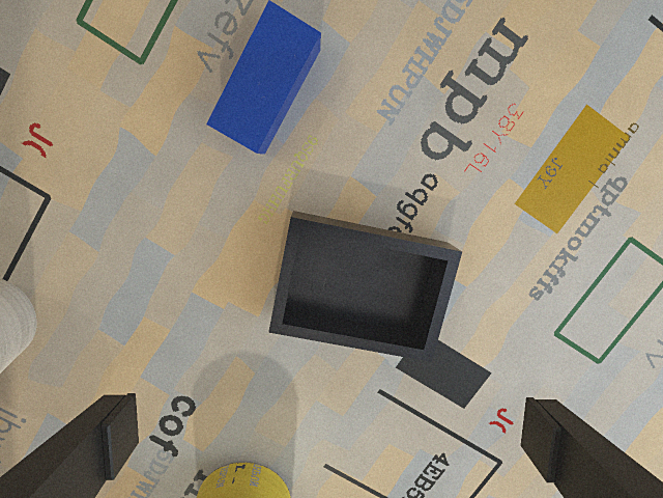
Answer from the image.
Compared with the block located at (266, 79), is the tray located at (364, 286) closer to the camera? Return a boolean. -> False
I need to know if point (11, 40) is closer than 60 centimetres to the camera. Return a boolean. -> True
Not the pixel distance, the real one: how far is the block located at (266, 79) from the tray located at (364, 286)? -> 15.2 centimetres
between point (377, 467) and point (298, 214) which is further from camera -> Point (377, 467)
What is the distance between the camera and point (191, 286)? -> 30.8 centimetres
